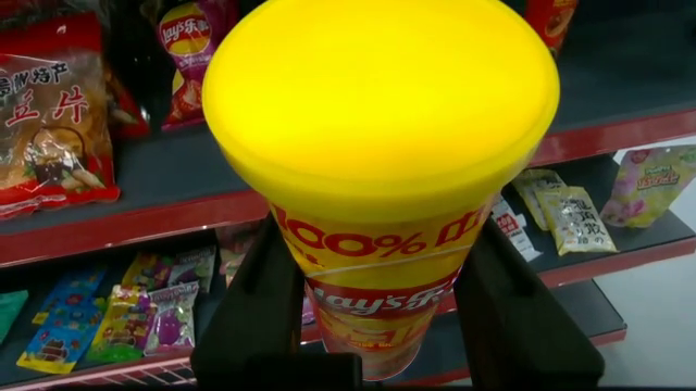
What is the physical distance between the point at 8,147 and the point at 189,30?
27.0cm

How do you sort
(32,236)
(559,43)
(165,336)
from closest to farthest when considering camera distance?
(32,236)
(559,43)
(165,336)

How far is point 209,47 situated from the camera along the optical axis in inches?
19.28

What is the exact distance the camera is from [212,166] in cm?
46.5

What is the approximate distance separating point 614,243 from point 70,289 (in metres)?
1.273

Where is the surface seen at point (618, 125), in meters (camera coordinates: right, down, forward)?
(0.351, -0.103, 0.462)

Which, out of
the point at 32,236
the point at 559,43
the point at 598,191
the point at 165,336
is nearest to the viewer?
the point at 32,236

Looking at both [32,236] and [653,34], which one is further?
[653,34]

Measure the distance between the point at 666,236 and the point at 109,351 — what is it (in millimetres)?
1260

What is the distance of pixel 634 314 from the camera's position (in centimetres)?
125.5

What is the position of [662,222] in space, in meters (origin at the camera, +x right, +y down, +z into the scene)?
(0.757, 0.044, 0.857)

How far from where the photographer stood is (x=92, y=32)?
47.5cm

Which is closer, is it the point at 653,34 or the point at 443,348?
the point at 653,34

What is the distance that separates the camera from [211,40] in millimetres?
491

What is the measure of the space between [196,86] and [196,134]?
0.230ft

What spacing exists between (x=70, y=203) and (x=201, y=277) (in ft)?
1.353

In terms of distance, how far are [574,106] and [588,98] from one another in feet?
0.112

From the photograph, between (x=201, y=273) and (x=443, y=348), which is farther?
(x=443, y=348)

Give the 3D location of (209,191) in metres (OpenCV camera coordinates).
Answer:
(-0.172, -0.014, 0.429)

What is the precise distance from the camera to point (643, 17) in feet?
2.248

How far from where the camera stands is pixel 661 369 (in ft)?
3.764

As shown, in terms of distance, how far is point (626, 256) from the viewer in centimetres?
80.8

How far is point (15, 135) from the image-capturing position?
0.434m
